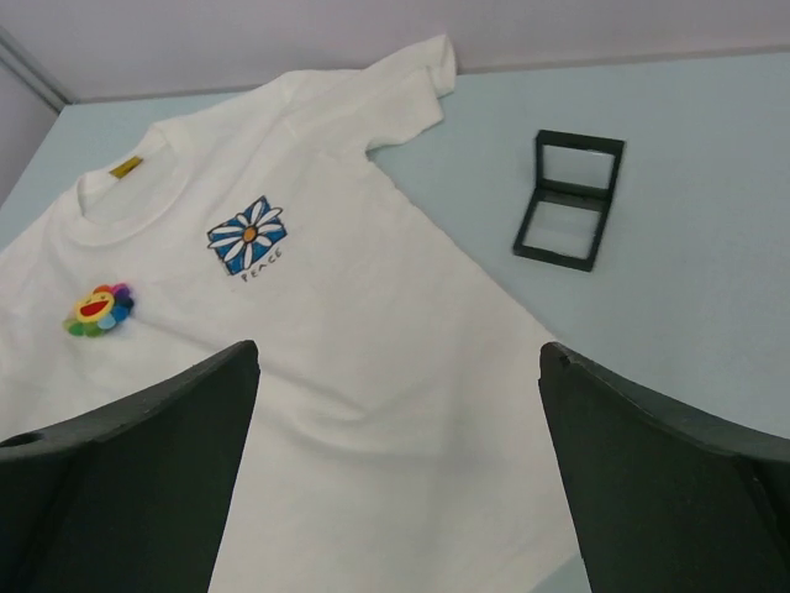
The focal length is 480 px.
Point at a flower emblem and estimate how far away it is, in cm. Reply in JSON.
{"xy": [245, 237], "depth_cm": 50.6}
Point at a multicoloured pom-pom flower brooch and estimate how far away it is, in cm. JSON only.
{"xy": [108, 305], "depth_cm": 48.8}
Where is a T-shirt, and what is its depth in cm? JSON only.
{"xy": [399, 472], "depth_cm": 36.6}
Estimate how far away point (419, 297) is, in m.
0.424
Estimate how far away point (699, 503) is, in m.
0.070
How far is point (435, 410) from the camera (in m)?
0.379
